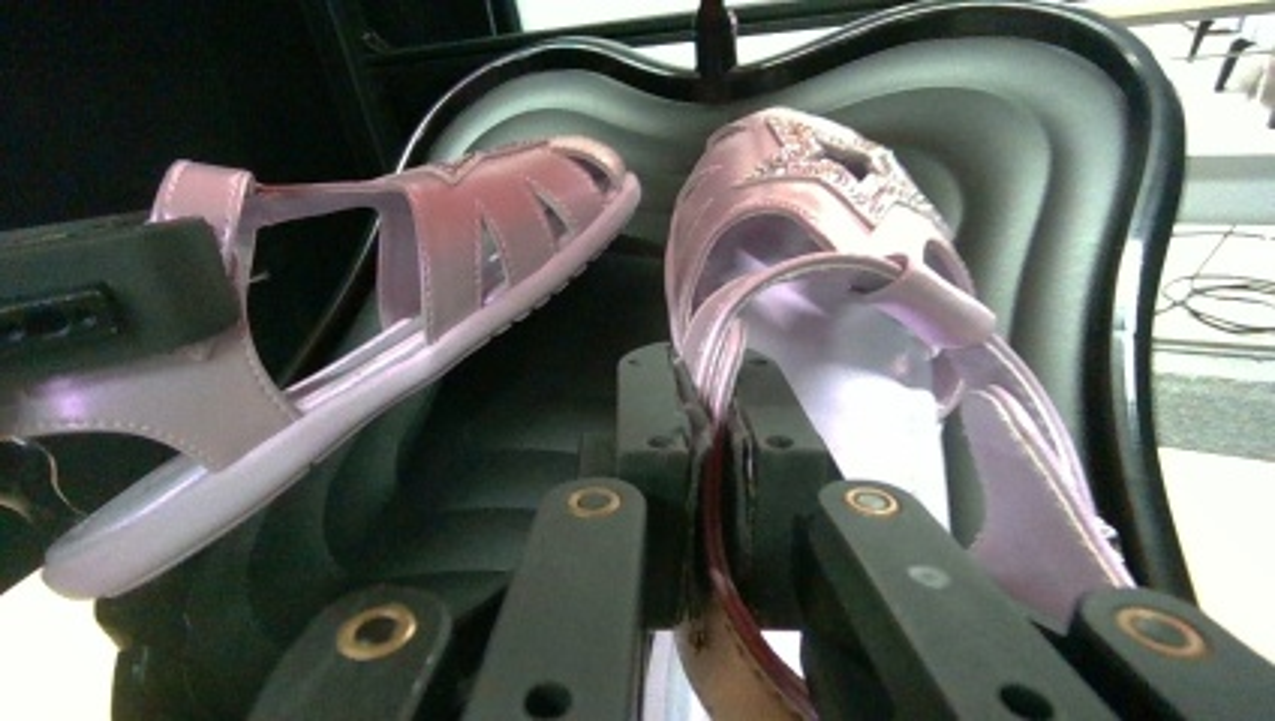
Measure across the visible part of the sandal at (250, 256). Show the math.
Actual span: about 6.6 cm
Endpoints: (182, 163), (368, 418)
Span in pixels = sqrt((368 - 182)^2 + (418 - 163)^2) = 316 px
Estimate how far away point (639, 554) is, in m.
0.065
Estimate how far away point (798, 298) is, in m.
0.136
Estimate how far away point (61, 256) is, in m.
0.112
